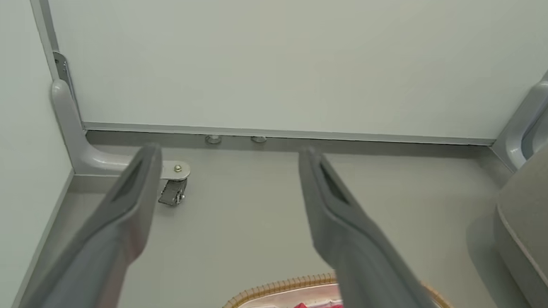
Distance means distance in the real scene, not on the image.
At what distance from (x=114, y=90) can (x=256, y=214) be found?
1.181 feet

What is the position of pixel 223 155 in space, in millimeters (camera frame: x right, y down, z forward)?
(-114, 3, 774)

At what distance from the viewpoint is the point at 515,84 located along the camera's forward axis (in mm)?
759

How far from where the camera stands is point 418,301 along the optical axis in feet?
0.219

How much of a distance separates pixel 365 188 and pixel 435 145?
0.897ft

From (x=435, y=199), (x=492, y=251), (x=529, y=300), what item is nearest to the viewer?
(x=529, y=300)

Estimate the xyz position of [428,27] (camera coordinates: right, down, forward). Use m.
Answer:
(0.268, -0.222, 0.638)

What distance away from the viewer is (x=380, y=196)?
2.507 ft

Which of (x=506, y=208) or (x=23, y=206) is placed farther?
(x=506, y=208)

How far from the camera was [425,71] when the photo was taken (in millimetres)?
701

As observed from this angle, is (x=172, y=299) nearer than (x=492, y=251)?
Yes

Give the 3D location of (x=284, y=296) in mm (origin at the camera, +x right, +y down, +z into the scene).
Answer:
(12, 170, 423)

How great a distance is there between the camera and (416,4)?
605 millimetres

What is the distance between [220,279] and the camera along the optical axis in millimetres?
563

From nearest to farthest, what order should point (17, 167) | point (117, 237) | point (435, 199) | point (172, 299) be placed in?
point (117, 237)
point (17, 167)
point (172, 299)
point (435, 199)

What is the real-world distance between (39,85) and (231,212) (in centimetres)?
39.6

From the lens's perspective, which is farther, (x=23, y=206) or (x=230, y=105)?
(x=230, y=105)

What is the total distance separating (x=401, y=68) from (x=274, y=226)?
0.384 meters

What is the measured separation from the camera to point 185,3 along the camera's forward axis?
0.531 m

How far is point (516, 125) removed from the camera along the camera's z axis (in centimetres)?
82.1

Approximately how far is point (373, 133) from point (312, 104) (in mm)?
171

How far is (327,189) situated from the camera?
0.306 feet
